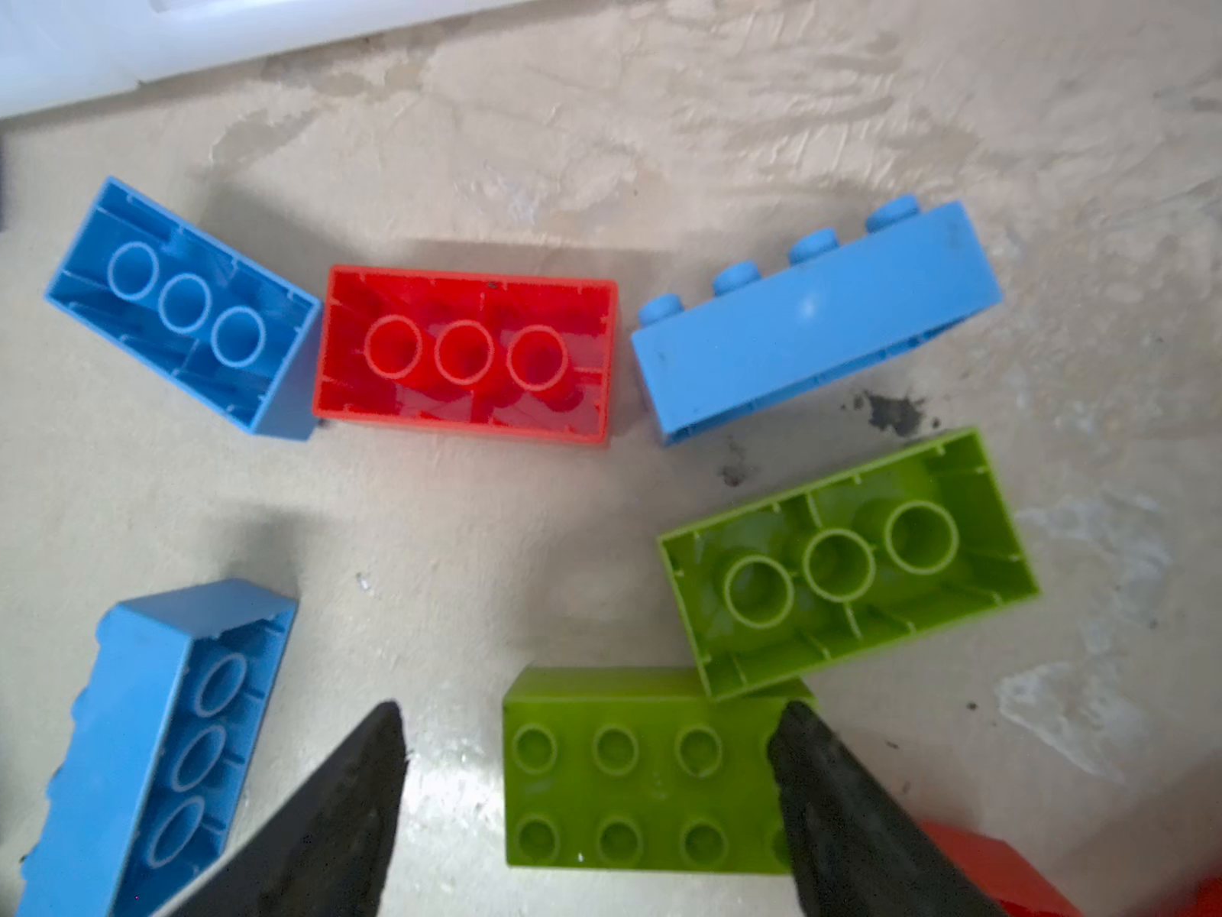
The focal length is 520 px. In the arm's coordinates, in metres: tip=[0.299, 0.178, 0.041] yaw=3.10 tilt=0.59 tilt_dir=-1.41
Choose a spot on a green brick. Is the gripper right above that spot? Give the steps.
Green brick: at (644, 779)
Spot straight below the gripper: (589, 731)
Offset right in the picture ≈ 0.011 m
Offset up in the picture ≈ -0.009 m
Picture right, in the arm's axes = (cos(yaw), sin(yaw)) = (cos(3.10), sin(3.10)) = (-0.999, 0.042)
Picture up, in the arm's axes = (-sin(yaw), cos(yaw)) = (-0.042, -0.999)
Move = offset right × picture right + offset up × picture up = 0.011 × (-0.999, 0.042) + (-0.009) × (-0.042, -0.999) = (-0.011, 0.009) m
Target = tip + move = (0.299, 0.178) + (-0.011, 0.009) = (0.288, 0.187) m
Length of the move = √((-0.011)² + 0.009²) = 0.014 m
Lined up (within 0.02 m)? 0.014 < 0.02, so yes
